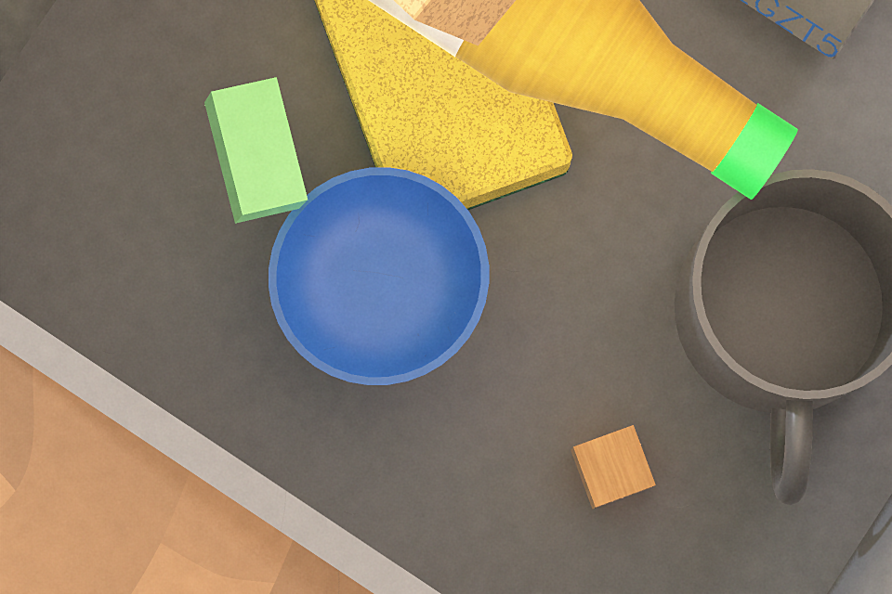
please estimate depth for the bowl at <378, 276>
In centimetres, please. Leave out the unit. 112.0
what depth is the block at <612, 467> at
In centimetres, please. Leave out the unit. 112.4
Quick one: depth of the mug at <791, 305> in centimetres? Leave out the unit. 115.1
the depth at the spot at pixel <609, 17> in centimetres? Leave out the unit. 103.8
